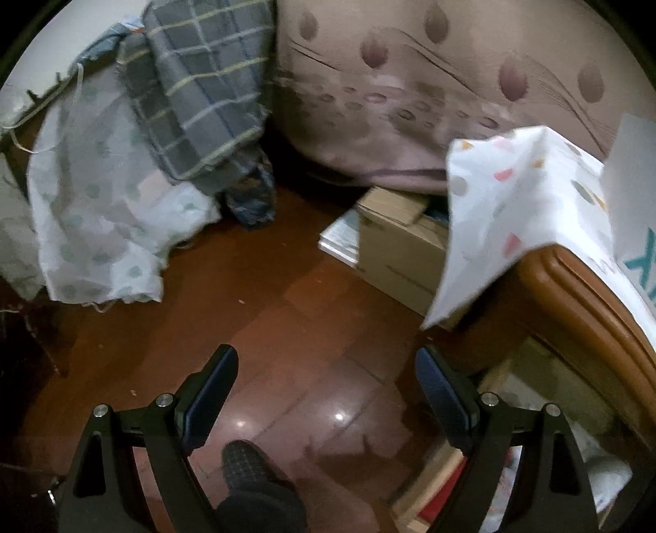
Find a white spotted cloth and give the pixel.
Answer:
(513, 197)

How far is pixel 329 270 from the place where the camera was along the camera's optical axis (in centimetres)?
71.4

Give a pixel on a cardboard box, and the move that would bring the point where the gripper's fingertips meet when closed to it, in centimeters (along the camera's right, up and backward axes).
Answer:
(394, 254), offset (14.4, 8.6, -39.6)

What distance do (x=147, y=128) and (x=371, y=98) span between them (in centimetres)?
61.9

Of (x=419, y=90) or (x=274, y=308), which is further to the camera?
(x=274, y=308)

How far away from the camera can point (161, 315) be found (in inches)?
25.48

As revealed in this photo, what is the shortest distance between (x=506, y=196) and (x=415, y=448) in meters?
0.504

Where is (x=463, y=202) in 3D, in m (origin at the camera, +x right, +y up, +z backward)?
(0.219, 0.123, -0.351)

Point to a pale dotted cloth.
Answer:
(94, 213)

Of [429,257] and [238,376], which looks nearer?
[429,257]

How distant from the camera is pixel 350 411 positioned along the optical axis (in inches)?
19.21

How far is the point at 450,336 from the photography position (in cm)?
56.9

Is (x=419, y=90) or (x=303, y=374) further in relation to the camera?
(x=303, y=374)

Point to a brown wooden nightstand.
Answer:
(574, 287)

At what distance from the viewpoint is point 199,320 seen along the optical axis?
0.636 meters

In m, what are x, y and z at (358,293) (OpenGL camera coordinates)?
(0.084, -0.039, -0.664)

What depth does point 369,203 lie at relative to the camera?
50.0cm

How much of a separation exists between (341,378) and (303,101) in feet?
2.278

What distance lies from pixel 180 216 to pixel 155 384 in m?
0.510

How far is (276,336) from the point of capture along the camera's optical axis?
0.601 meters

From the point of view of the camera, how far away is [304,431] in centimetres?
46.6
